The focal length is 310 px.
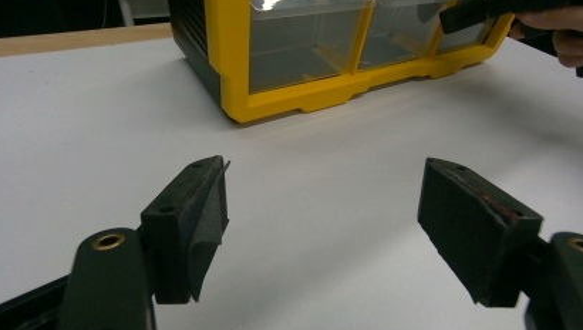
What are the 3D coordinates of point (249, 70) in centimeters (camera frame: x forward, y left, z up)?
(24.4, 3.3, 7.5)

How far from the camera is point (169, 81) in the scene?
0.31 meters

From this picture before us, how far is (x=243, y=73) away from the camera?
0.749 ft

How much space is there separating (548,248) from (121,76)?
344 mm

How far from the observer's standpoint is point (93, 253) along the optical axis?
62mm

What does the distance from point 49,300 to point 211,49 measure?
0.19 meters

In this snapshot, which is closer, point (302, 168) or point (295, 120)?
point (302, 168)

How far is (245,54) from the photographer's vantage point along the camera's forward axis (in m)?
0.22

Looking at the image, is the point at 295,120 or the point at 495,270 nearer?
the point at 495,270

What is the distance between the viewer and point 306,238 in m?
0.20

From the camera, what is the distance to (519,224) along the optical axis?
6.5 cm

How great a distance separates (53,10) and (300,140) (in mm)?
1385

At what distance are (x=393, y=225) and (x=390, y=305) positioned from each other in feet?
0.19

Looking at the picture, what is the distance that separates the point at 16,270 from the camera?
0.16 meters

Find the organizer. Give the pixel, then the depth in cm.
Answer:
(225, 57), 21.2 cm

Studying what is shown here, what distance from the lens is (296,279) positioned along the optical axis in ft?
0.58

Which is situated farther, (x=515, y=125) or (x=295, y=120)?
(x=515, y=125)

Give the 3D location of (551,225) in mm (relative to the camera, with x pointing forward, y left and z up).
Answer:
(232, -197, -46)
